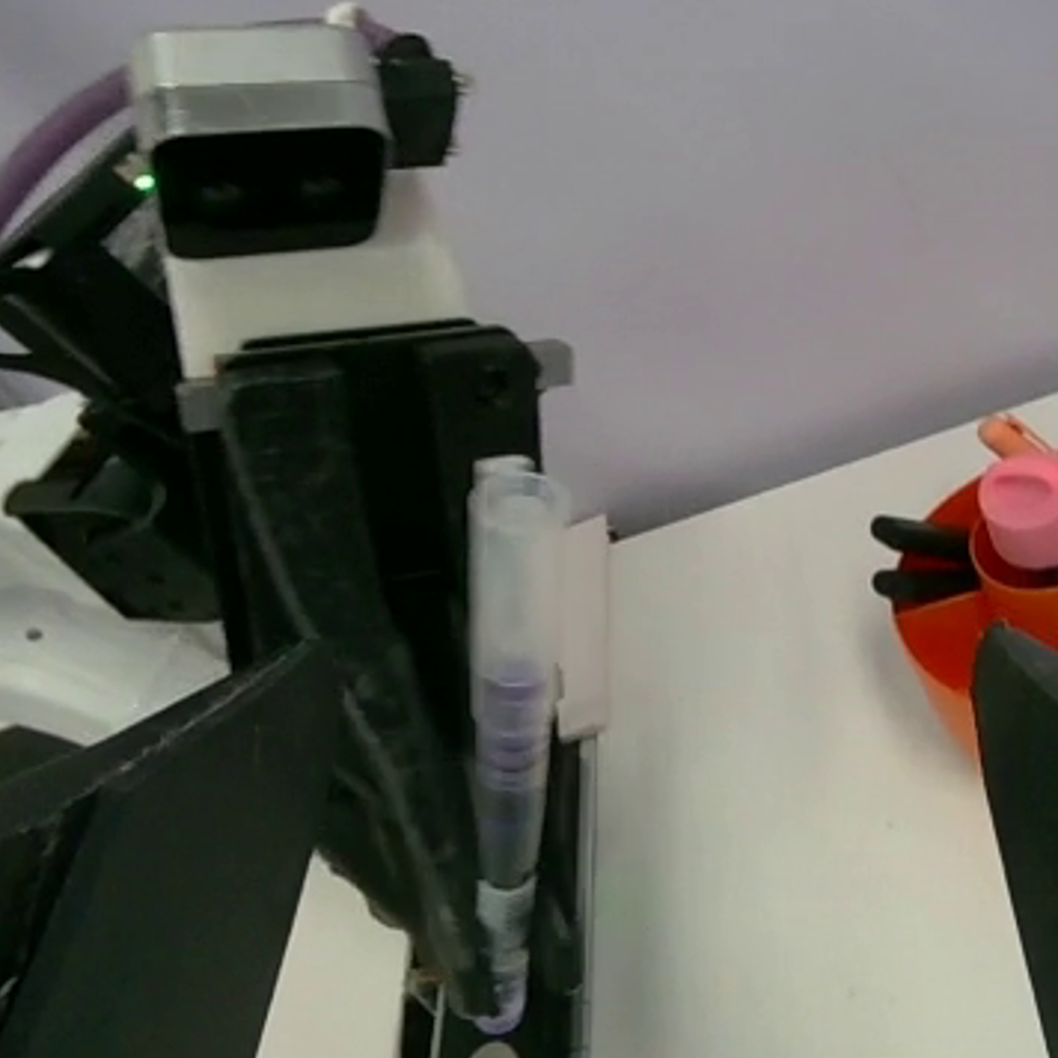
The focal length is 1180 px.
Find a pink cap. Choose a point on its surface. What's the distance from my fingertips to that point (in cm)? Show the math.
Where the fingertips would meet: at (654, 657), depth ≈ 14.9 cm
Pink cap: at (1035, 509), depth ≈ 47.2 cm
Ahead = object depth − fingertip depth = 47.2 − 14.9 = 32.3 cm
Right of the fingertips ≈ 14.2 cm
Down from the fingertips ≈ -1.7 cm
Straight-line distance = √(ahead² + right² + down²) = √(32.3² + 14.2² + (-1.7)²) = 35.3 cm
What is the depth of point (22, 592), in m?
0.485
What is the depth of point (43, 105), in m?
0.618
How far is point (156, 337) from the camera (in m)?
0.284
